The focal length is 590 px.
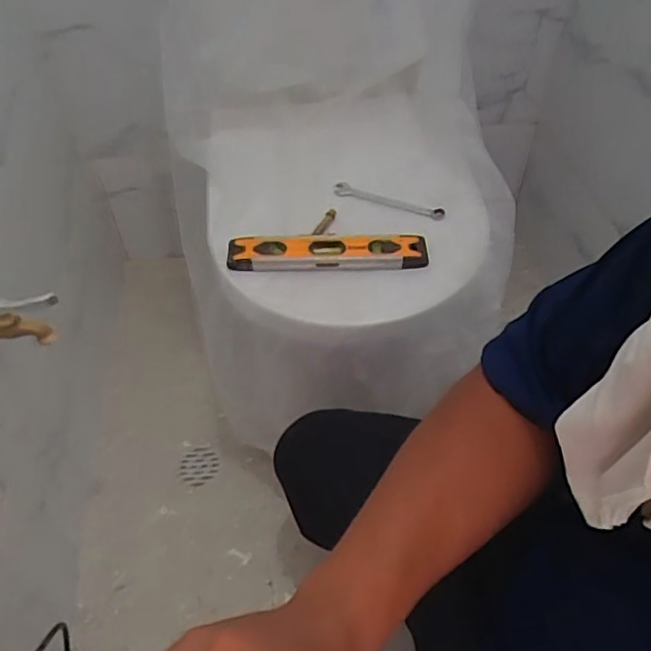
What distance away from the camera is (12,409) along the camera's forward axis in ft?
2.904

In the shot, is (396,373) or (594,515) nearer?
(594,515)

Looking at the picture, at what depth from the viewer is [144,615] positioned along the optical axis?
798mm

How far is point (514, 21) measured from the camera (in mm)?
990

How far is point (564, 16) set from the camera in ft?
3.486

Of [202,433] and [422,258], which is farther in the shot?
[202,433]

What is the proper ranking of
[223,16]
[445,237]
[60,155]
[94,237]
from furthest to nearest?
[94,237]
[60,155]
[223,16]
[445,237]

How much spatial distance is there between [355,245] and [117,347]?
545 mm

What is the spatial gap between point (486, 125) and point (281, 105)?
1.654ft

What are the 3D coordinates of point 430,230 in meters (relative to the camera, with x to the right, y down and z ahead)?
(0.122, -0.111, 0.687)

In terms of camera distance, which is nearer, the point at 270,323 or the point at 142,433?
the point at 270,323

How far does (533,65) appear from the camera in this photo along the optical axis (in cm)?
110.7

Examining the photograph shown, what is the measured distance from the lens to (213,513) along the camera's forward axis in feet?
2.957

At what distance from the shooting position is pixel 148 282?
1275 mm

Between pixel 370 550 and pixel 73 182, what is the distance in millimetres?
912

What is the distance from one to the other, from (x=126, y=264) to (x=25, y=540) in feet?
2.148

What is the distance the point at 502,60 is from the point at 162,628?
106.1 cm

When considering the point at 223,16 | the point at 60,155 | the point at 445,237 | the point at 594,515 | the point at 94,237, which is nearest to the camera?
the point at 594,515

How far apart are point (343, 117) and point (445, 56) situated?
0.195 metres

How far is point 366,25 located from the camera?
37.90 inches

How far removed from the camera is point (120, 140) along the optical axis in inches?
44.61

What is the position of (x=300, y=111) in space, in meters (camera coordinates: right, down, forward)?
(-0.036, -0.307, 0.843)

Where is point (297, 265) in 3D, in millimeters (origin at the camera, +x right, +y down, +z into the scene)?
(-31, -66, 642)
